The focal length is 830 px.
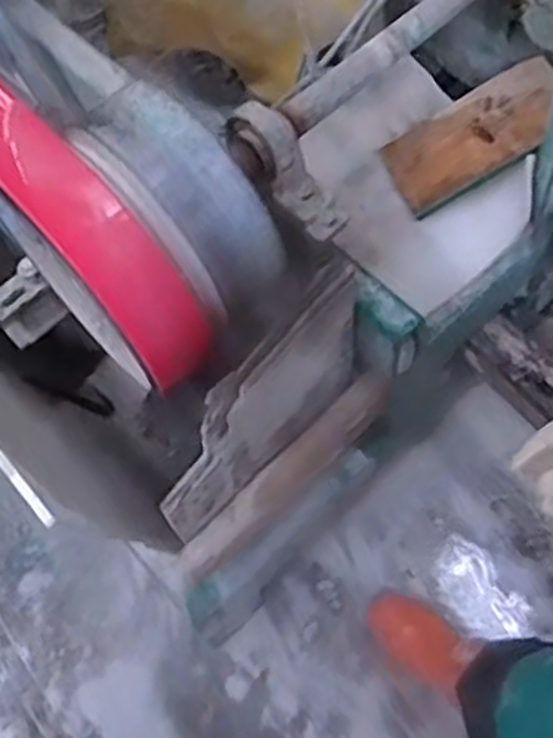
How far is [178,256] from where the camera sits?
0.75m

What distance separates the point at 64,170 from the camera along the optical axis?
2.408ft

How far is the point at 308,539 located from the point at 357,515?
0.285 ft

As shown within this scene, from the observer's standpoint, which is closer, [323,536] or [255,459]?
[255,459]

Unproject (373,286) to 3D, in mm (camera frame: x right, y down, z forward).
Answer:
(112, -96, 955)

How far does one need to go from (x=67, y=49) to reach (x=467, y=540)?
0.96m

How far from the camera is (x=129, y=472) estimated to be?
1.35 m

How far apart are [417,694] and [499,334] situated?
20.76 inches

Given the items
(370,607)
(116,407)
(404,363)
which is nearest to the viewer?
(404,363)

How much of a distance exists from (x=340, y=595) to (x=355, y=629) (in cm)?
5.4

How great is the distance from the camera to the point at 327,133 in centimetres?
118.9

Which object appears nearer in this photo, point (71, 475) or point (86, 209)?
point (86, 209)

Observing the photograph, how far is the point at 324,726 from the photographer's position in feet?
4.01

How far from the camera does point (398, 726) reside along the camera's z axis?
1206mm

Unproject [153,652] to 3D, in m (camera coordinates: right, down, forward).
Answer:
(-0.187, 0.427, 1.277)

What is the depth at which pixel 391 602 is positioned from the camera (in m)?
1.25

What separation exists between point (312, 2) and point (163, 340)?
21.92 inches

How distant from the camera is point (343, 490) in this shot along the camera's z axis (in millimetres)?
1176

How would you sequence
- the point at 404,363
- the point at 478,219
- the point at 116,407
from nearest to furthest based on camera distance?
the point at 404,363, the point at 478,219, the point at 116,407

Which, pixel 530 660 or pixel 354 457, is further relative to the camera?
pixel 354 457

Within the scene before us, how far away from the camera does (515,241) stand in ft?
3.51

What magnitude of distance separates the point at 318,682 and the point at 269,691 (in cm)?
7.3

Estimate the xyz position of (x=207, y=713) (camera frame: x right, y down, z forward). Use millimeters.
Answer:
(-101, 503, 1247)
